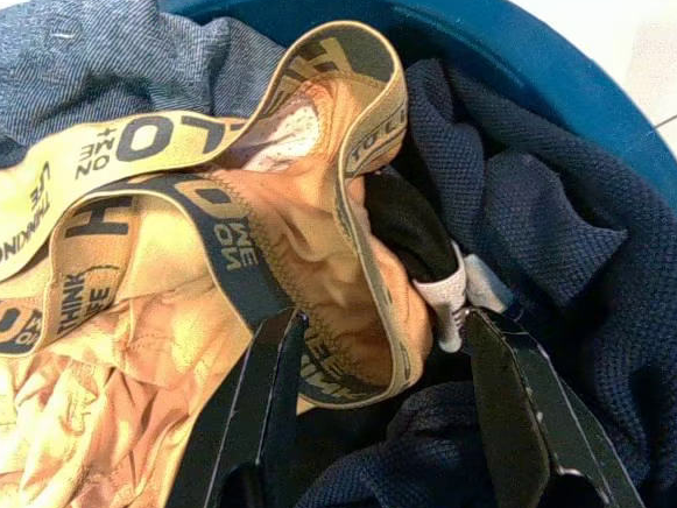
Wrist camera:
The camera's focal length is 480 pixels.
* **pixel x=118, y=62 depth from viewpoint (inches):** 5.5
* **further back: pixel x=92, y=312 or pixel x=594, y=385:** pixel x=92, y=312
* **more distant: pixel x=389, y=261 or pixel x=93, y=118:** pixel x=93, y=118
